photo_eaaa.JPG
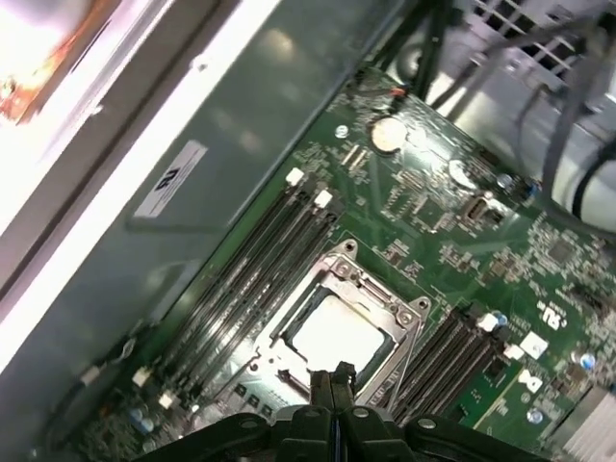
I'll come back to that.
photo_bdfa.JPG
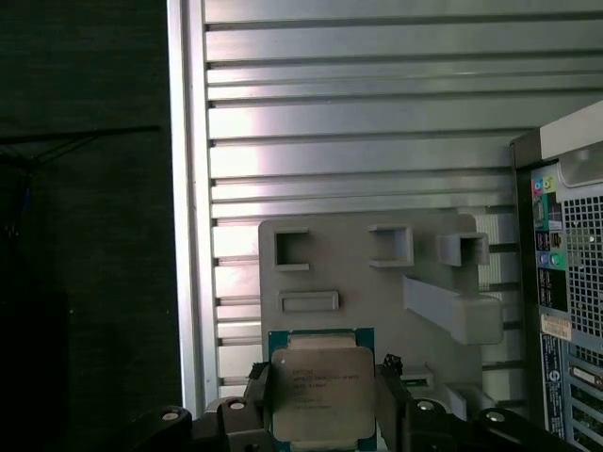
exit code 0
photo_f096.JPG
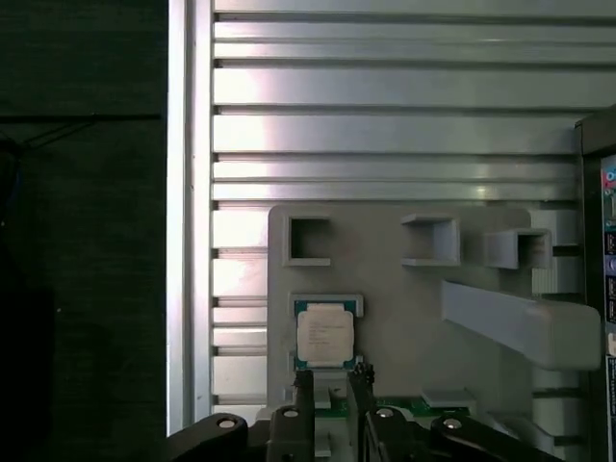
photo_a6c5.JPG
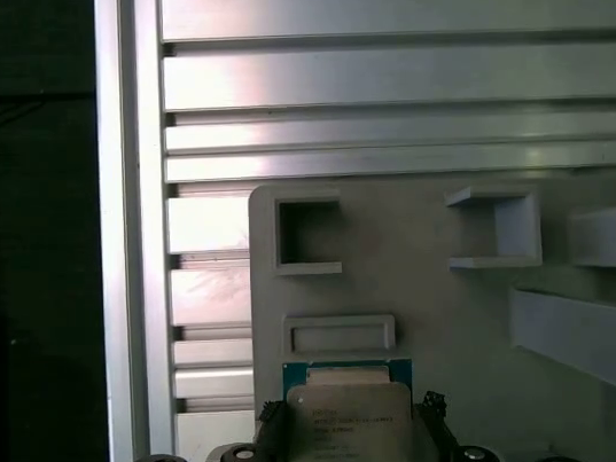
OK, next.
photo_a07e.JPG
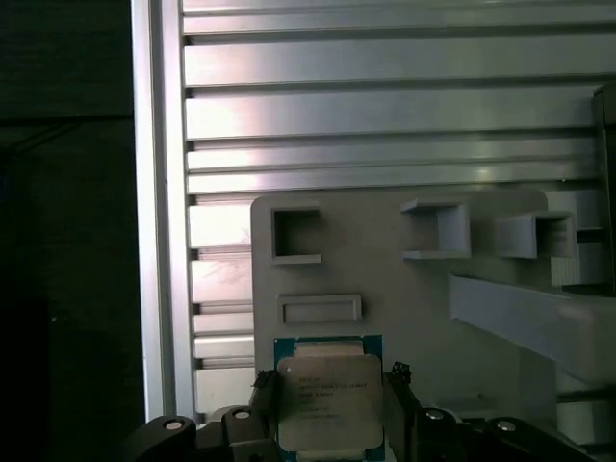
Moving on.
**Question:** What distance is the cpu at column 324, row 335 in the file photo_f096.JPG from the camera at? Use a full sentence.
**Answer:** The scene depth at the cpu at column 324, row 335 in the file photo_f096.JPG is 11.5 inches.

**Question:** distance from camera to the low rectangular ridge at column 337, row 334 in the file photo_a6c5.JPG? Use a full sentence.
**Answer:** In camera coordinates, the low rectangular ridge at column 337, row 334 in the file photo_a6c5.JPG has a depth of 9.2 inches.

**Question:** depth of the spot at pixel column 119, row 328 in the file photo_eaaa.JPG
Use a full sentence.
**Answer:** The image puts the spot at pixel column 119, row 328 in the file photo_eaaa.JPG at a depth of 7.5 inches.

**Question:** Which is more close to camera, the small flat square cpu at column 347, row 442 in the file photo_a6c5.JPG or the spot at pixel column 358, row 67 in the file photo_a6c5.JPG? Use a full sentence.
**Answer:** Comparing the small flat square cpu at column 347, row 442 in the file photo_a6c5.JPG with the spot at pixel column 358, row 67 in the file photo_a6c5.JPG, the nearer to the camera is the small flat square cpu at column 347, row 442 in the file photo_a6c5.JPG.

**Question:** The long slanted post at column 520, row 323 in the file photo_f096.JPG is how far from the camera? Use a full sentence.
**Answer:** From the lens, the long slanted post at column 520, row 323 in the file photo_f096.JPG is about 7.6 inches away.

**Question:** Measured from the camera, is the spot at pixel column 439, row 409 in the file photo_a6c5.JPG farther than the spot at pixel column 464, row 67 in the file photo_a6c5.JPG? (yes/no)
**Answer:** No

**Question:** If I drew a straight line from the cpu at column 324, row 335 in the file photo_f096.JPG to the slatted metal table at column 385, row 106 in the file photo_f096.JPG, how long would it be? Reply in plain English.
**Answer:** Straight-line distance, the cpu at column 324, row 335 in the file photo_f096.JPG to the slatted metal table at column 385, row 106 in the file photo_f096.JPG: 7.6 inches.

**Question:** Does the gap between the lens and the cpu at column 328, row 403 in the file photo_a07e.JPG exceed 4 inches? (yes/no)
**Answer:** Yes

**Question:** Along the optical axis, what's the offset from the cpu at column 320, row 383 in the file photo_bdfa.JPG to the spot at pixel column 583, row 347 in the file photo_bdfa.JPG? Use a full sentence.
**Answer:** The depth offset of the spot at pixel column 583, row 347 in the file photo_bdfa.JPG relative to the cpu at column 320, row 383 in the file photo_bdfa.JPG is 6.0 inches.

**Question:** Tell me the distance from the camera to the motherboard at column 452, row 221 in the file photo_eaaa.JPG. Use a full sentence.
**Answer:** Seen from the camera, the motherboard at column 452, row 221 in the file photo_eaaa.JPG lies at a depth of 9.0 inches.

